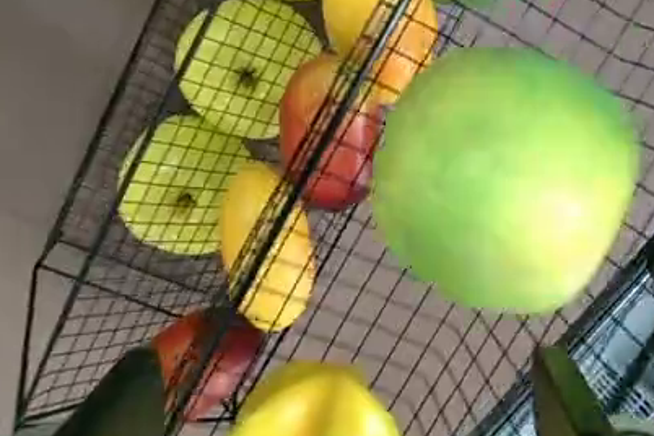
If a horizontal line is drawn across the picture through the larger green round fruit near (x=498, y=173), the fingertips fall below it.
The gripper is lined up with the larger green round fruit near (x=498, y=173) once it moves 1.7 in right and 1.4 in up.
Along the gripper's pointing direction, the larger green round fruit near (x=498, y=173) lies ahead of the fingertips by 1.9 in.
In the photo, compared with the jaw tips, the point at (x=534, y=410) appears lower.
